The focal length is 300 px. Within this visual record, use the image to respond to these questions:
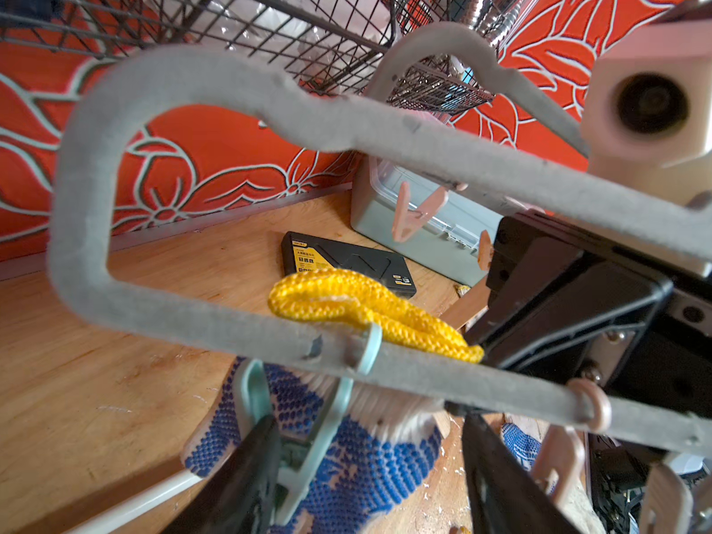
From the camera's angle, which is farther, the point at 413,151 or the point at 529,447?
the point at 529,447

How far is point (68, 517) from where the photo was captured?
22.7 centimetres

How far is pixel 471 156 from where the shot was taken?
0.077m

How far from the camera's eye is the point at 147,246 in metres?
0.368

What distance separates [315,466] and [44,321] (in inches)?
12.71

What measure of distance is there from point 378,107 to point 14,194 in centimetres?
35.9

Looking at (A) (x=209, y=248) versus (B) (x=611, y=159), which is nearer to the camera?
(B) (x=611, y=159)

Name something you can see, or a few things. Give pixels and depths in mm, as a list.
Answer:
- clip (323, 429): 97 mm

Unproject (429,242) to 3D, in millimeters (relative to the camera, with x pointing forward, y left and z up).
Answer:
(600, -150, 48)

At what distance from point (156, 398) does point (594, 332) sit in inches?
13.45

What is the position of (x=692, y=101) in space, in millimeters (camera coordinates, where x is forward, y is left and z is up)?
(74, -89, 41)

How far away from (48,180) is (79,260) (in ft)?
0.992

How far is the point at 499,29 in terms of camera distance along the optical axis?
23.9cm

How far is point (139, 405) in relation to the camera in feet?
0.923

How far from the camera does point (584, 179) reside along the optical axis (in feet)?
0.265

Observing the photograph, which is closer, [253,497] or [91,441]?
[253,497]

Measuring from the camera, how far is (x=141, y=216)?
1.244 ft

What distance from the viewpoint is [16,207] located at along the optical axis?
0.278 meters
